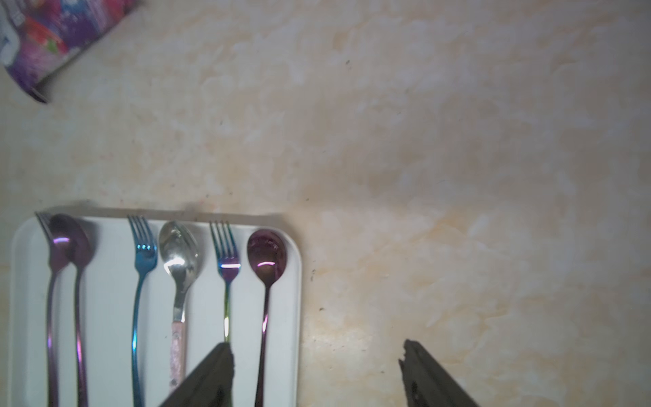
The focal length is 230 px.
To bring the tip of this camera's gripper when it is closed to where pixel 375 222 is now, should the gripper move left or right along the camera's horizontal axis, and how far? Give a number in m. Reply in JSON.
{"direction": "right", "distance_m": 0.048}

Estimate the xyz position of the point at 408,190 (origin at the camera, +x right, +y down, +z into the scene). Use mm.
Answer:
(85, -17, 225)

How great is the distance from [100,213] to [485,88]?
1.342 feet

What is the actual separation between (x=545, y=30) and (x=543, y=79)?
0.043m

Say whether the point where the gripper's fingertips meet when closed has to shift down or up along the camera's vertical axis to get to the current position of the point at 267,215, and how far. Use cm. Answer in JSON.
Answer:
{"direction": "up", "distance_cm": 4.4}

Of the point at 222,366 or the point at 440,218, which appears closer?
the point at 222,366

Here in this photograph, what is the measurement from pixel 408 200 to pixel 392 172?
0.030m

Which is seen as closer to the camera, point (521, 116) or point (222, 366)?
point (222, 366)

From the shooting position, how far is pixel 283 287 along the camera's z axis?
23.0cm

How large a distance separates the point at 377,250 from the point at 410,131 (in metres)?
0.114

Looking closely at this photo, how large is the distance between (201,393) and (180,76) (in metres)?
0.270

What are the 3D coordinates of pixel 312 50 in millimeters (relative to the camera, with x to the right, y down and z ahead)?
(-10, -149, 230)

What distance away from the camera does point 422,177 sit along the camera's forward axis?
0.224m

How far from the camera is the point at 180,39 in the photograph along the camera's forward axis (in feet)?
0.775

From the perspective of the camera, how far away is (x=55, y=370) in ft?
0.801

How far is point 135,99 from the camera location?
239mm

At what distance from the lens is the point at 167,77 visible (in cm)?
23.7

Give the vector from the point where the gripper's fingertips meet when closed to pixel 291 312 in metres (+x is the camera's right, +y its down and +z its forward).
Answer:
(-0.036, 0.047, 0.135)

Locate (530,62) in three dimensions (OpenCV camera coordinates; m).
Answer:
(0.200, -0.131, 0.219)

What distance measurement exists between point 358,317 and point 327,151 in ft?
0.515

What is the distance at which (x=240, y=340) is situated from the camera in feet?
0.763

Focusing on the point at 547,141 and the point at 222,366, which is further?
the point at 547,141

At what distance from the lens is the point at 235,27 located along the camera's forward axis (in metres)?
0.234

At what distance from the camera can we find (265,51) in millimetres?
232

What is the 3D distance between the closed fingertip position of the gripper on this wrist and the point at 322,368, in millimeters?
166
